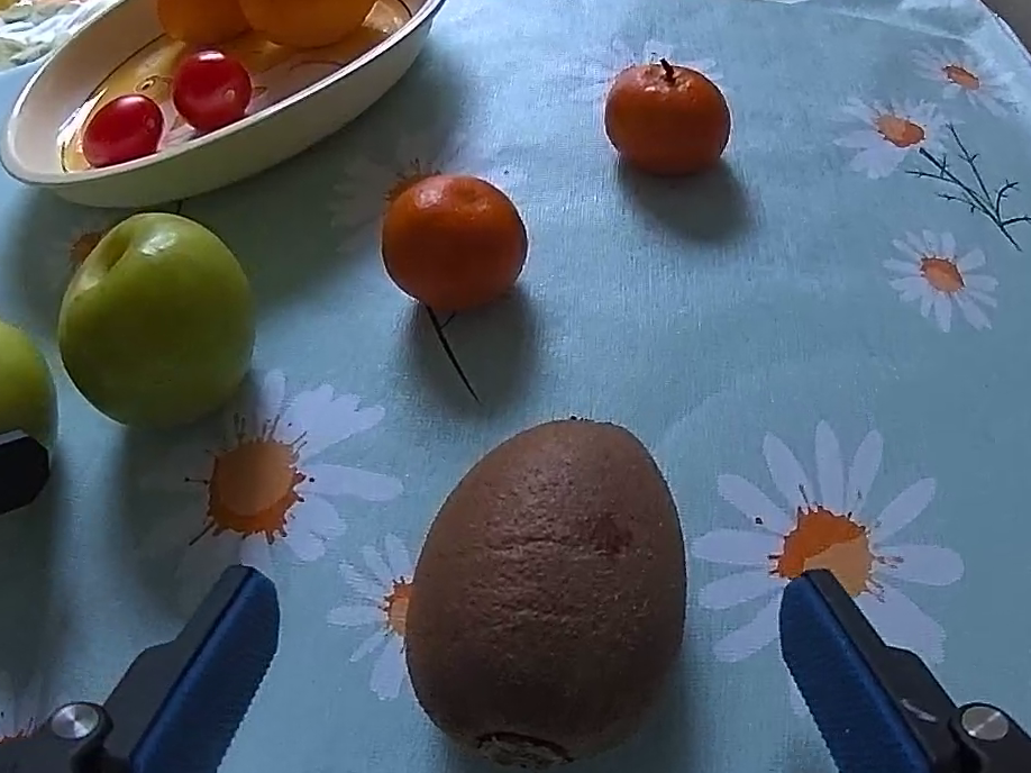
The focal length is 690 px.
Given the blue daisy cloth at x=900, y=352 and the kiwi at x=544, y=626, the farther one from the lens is the blue daisy cloth.
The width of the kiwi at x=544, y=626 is 2 in.
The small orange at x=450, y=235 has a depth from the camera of 6 in.
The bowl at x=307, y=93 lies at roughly 7 in from the camera.
